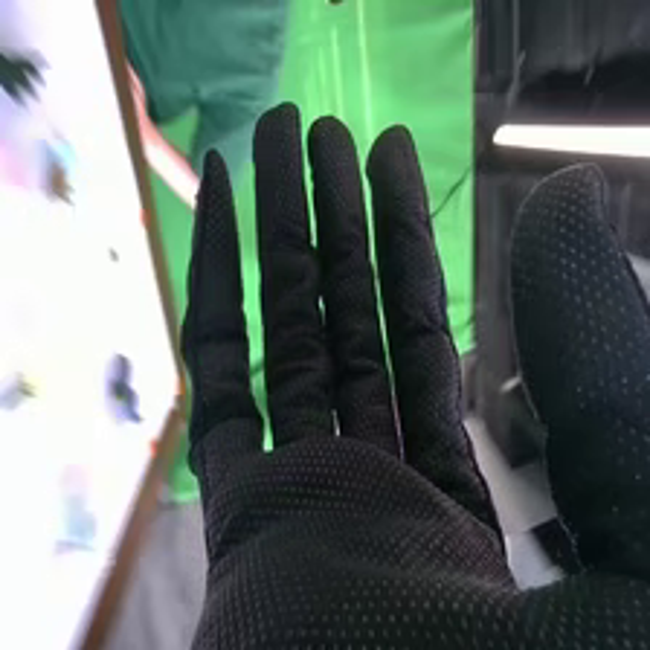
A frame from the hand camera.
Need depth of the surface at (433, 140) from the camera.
The distance between the lens and the surface at (433, 140) is 1.490 m.
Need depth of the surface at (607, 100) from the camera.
The distance between the lens and the surface at (607, 100) is 2.152 m.
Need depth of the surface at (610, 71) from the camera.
The distance between the lens and the surface at (610, 71) is 2.093 m.
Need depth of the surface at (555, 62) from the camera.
The distance between the lens and the surface at (555, 62) is 2.439 m.
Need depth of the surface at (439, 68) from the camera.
The distance between the lens and the surface at (439, 68) is 1.454 m.
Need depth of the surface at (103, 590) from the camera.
The distance between the lens and the surface at (103, 590) is 0.253 m.
